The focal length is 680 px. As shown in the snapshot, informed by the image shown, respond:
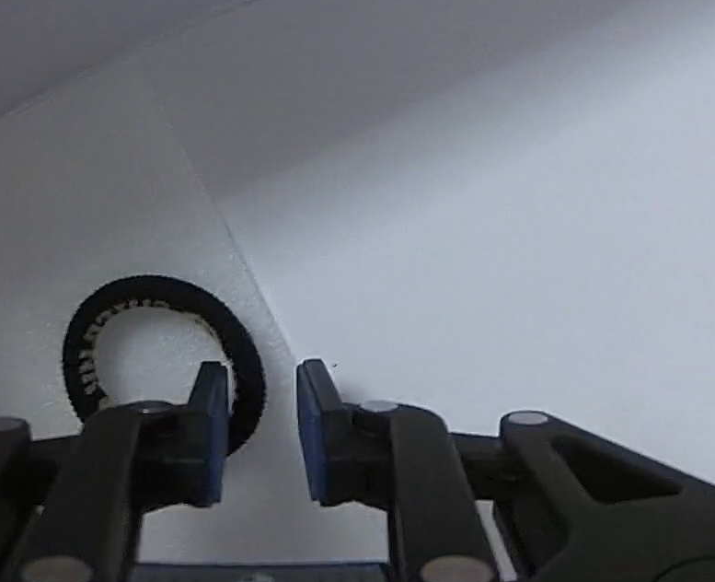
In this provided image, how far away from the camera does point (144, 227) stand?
0.178m

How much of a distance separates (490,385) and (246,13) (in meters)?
0.124

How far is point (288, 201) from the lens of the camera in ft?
0.596

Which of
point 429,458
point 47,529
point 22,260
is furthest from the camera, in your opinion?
point 22,260

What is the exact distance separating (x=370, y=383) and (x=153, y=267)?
66 millimetres

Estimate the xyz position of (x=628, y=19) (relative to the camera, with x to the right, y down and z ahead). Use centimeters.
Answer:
(8.8, -8.2, 19.3)

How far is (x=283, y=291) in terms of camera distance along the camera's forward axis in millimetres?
182

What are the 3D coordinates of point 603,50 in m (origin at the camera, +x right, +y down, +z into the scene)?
(0.077, -0.071, 0.192)

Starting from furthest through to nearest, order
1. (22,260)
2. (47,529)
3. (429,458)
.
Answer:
(22,260)
(429,458)
(47,529)

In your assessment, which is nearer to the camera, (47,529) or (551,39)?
(47,529)

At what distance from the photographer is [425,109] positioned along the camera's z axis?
0.186 meters

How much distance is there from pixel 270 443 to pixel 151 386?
35 mm

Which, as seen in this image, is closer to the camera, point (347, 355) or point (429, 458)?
point (429, 458)

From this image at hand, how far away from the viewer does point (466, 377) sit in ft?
0.614

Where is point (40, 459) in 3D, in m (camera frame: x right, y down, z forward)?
(-0.042, 0.024, 0.085)

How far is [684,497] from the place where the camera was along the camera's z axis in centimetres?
7.0

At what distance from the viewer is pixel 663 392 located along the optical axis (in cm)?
19.4

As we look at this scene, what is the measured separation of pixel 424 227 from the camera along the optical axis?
18.6 centimetres

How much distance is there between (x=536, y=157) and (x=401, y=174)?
1.57 inches

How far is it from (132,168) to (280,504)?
0.101m

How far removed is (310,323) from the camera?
18.3 centimetres

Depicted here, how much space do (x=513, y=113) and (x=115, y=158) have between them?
0.370 feet

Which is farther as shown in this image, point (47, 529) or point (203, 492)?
point (203, 492)
